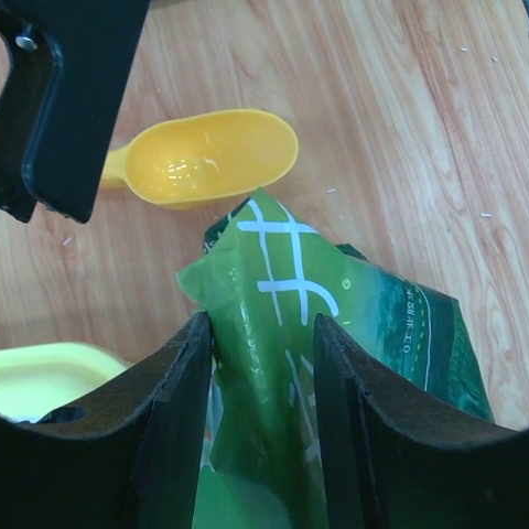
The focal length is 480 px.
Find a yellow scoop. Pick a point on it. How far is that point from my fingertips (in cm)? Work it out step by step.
Where the fingertips would meet: pixel (263, 325), depth ~ 14.9 cm
Yellow scoop: pixel (202, 159), depth ~ 32.9 cm
Forward = object depth - fingertip depth = 32.9 - 14.9 = 18.0 cm
Right of the fingertips ~ -4.4 cm
Down from the fingertips ~ -9.3 cm
Distance = sqrt(forward**2 + right**2 + down**2) = sqrt(18.0**2 + (-4.4)**2 + (-9.3)**2) = 20.7 cm
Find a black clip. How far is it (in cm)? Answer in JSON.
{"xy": [72, 39], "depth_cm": 10.8}
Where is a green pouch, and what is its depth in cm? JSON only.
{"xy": [273, 278], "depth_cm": 14.4}
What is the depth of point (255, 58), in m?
0.344
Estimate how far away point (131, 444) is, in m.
0.061
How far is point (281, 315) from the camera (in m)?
0.142
